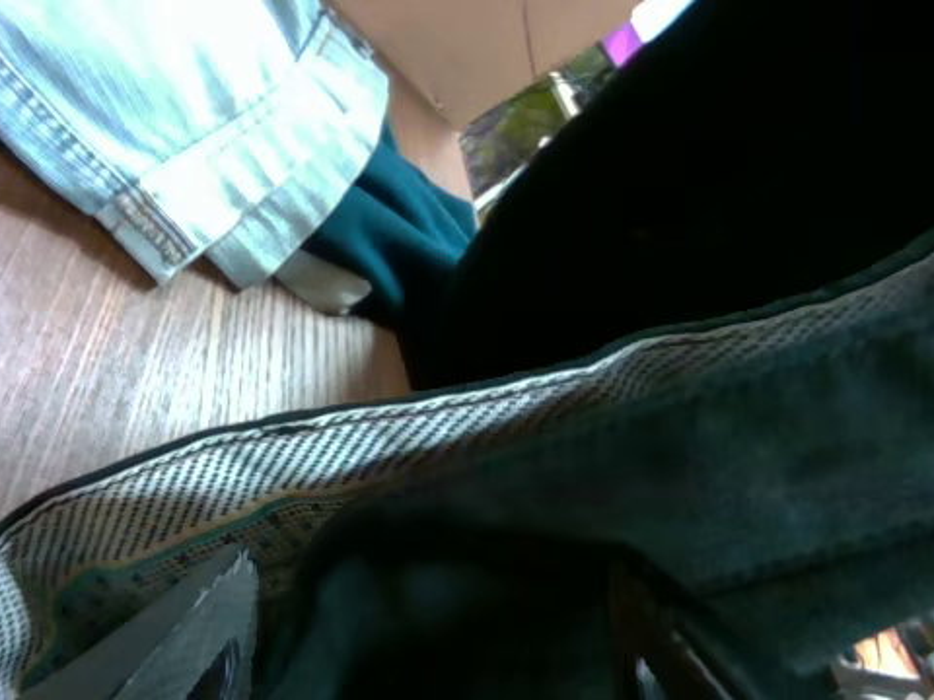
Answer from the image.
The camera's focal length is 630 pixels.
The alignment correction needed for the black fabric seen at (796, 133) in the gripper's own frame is 10.7 centimeters right and 4.9 centimeters up.
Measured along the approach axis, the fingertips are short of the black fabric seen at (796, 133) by 12.5 centimeters.
